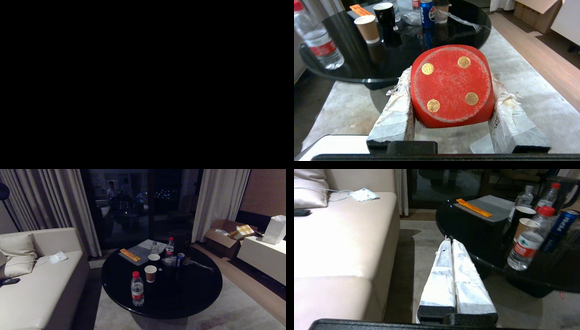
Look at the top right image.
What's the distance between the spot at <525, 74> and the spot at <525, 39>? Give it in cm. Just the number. 54.2
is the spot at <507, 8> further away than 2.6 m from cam nope
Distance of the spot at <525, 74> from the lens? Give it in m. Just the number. 1.050
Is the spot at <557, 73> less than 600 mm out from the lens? nope
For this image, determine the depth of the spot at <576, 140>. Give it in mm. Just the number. 713
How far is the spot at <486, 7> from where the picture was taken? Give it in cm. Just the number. 197.9
